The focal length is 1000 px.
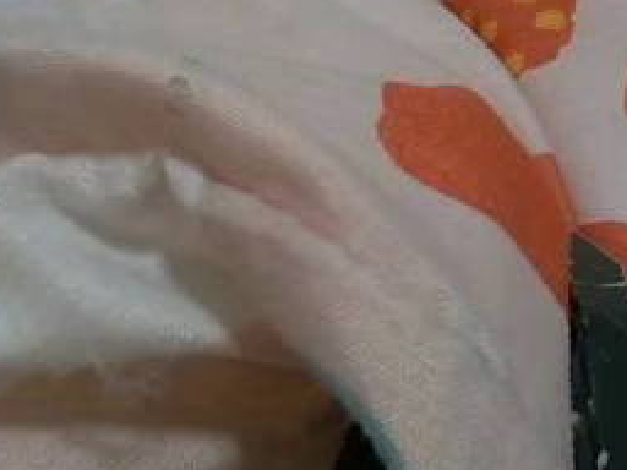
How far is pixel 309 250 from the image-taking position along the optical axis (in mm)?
71

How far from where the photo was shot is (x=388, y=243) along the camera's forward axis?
0.07 meters

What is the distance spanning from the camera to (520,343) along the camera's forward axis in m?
0.07

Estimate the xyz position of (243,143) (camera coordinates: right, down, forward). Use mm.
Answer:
(-5, -7, 79)

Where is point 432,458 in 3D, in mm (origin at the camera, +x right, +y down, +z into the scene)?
(8, 14, 64)

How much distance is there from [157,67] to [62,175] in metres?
0.01

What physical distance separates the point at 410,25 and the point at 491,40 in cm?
1.8

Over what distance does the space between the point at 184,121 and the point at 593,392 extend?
3.9 cm

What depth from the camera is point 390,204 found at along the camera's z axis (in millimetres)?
74

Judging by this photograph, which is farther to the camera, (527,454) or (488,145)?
(488,145)

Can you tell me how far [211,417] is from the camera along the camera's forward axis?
8.7cm

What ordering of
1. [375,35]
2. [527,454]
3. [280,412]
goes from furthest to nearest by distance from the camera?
[375,35] > [280,412] > [527,454]

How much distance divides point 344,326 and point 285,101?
0.083ft

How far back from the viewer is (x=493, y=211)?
8.0 centimetres

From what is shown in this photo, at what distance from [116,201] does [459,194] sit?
0.03 m

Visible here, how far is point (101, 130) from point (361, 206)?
2.8 centimetres

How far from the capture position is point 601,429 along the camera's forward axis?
0.223 feet

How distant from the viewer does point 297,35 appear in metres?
0.11

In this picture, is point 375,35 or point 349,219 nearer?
point 349,219

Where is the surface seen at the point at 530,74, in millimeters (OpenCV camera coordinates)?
(27, -20, 123)

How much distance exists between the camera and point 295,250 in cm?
7.2

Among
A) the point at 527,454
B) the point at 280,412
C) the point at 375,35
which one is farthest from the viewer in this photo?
the point at 375,35

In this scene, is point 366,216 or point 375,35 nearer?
point 366,216
